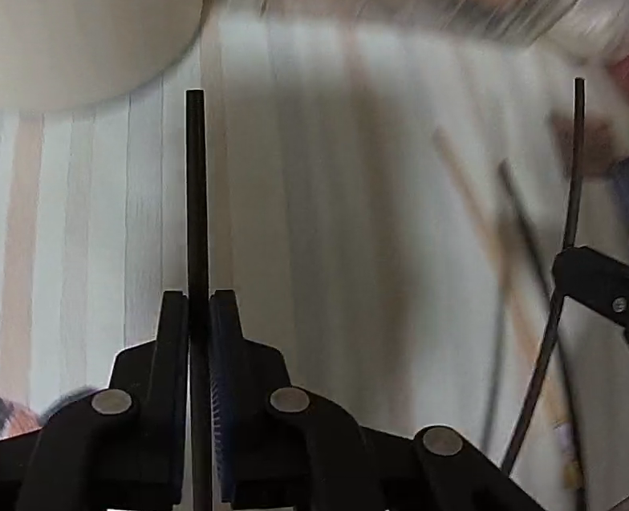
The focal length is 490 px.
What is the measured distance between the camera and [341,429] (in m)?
0.08

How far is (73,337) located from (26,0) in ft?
0.48

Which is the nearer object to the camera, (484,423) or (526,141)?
(484,423)

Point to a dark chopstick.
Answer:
(195,193)

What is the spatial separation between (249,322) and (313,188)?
75mm

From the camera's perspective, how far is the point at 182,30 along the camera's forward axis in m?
0.23

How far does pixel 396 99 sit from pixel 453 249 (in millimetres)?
92

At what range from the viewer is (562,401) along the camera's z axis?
269 mm

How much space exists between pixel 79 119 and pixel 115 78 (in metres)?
0.03

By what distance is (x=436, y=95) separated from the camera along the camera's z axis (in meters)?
0.29

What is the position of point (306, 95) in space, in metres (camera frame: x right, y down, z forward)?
(-0.002, -0.087, 0.263)

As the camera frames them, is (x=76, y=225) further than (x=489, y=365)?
No

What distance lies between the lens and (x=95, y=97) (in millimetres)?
211

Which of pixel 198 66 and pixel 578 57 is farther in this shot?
pixel 578 57

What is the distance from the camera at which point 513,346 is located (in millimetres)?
266

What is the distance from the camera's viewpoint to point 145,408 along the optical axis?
0.262ft

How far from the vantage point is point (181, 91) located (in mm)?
243

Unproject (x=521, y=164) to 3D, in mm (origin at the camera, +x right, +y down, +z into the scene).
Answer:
(136, -52, 296)
